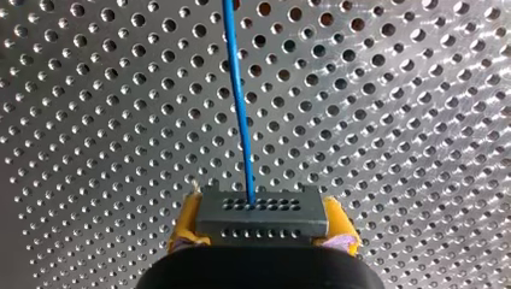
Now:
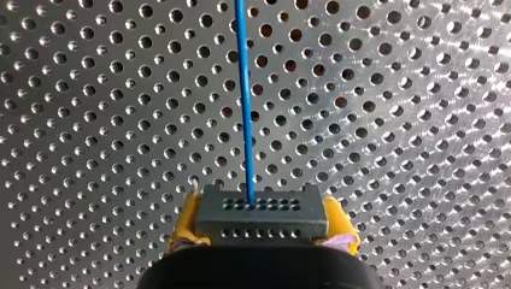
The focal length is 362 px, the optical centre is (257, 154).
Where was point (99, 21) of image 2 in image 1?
out of view
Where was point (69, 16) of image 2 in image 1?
out of view
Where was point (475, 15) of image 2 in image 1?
out of view
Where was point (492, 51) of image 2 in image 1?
out of view
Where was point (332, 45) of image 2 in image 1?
out of view
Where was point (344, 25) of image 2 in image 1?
out of view
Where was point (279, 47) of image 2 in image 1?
out of view
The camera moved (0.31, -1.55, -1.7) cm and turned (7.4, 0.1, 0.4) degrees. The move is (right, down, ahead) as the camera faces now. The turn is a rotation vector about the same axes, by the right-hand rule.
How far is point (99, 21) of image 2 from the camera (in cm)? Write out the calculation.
Match in image 1: out of view, so can't triangulate
Depth by eye ≈ 24.5 cm
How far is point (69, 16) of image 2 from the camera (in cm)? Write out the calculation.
Match in image 1: out of view, so can't triangulate
Depth by eye ≈ 24.5 cm
